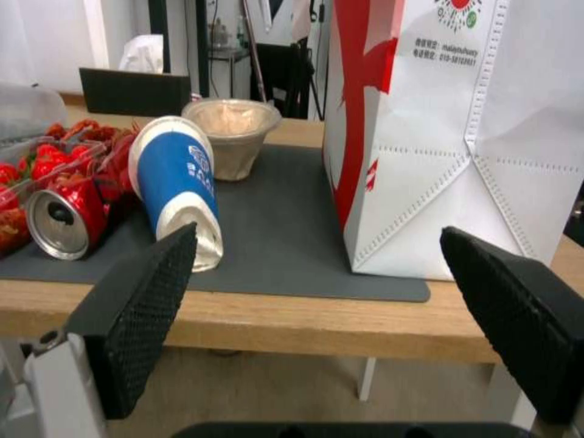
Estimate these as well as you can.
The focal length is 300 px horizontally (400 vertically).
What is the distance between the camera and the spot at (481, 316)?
98 millimetres
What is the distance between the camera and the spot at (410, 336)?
232 millimetres
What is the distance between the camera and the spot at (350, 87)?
295 millimetres
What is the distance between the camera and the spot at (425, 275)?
287 millimetres
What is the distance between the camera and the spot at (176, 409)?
1046 millimetres
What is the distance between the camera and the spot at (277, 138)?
663 millimetres
